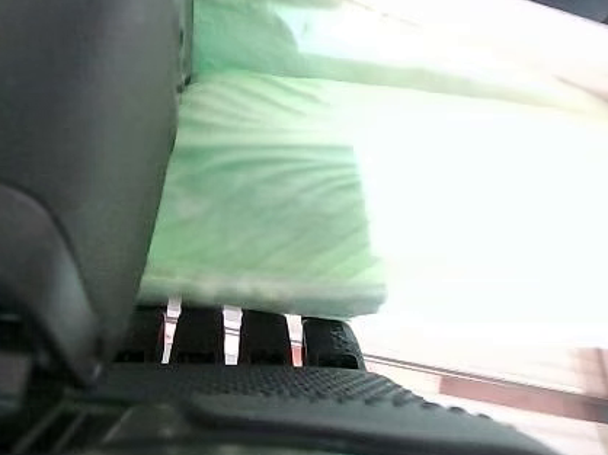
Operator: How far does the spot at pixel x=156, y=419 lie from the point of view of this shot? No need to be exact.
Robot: 5 cm.
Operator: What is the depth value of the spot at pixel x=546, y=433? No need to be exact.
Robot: 22 cm.
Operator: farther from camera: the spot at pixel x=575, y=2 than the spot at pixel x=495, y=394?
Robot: Nope.
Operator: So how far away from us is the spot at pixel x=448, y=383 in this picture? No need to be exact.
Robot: 23 cm.
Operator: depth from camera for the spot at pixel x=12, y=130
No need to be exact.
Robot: 5 cm.
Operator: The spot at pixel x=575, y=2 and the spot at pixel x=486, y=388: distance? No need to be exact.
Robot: 17 cm.
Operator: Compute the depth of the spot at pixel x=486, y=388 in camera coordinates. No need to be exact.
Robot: 23 cm.
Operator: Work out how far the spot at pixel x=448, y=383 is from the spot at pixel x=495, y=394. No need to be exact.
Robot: 2 cm.
